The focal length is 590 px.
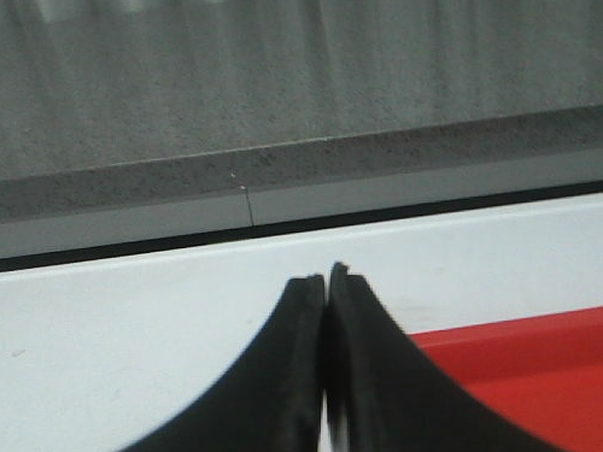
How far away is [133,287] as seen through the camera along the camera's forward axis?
0.538 metres

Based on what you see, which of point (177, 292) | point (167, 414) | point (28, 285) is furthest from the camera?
point (28, 285)

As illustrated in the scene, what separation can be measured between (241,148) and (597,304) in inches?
12.37

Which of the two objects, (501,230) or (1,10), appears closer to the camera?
(501,230)

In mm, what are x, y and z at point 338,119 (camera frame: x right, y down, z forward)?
(35, -100, 552)

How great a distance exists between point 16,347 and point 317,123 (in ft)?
1.030

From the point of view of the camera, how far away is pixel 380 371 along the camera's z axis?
0.083 meters

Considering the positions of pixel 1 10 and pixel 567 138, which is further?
pixel 1 10

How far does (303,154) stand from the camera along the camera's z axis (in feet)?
1.733

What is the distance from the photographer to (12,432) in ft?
1.373

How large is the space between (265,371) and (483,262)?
44.9 centimetres

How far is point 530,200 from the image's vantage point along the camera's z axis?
57.8cm

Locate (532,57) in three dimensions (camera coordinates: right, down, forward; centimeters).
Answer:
(25.3, -18.5, 63.0)

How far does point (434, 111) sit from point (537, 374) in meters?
0.253

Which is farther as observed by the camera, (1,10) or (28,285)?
(1,10)

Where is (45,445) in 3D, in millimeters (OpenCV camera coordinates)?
(-165, 141, 406)

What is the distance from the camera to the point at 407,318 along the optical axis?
45.9cm

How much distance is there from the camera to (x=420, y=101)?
1.850ft

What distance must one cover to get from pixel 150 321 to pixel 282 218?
15.9 centimetres

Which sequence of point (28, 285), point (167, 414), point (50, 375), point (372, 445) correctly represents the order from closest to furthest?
point (372, 445)
point (167, 414)
point (50, 375)
point (28, 285)

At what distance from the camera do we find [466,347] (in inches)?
15.34

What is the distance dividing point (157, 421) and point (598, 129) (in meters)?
0.438

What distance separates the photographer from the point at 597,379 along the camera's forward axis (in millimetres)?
386
